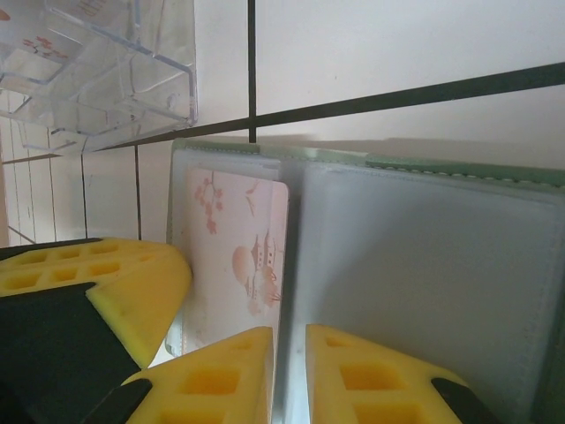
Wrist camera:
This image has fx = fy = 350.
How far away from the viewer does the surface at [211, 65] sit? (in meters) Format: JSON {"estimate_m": 0.138}
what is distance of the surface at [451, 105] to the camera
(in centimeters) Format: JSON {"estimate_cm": 7.7}
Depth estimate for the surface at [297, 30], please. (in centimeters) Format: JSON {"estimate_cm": 10.6}
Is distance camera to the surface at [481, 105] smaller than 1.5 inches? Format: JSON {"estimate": false}
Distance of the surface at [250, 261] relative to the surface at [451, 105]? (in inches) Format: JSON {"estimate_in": 2.8}
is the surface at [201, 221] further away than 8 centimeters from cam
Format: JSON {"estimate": true}
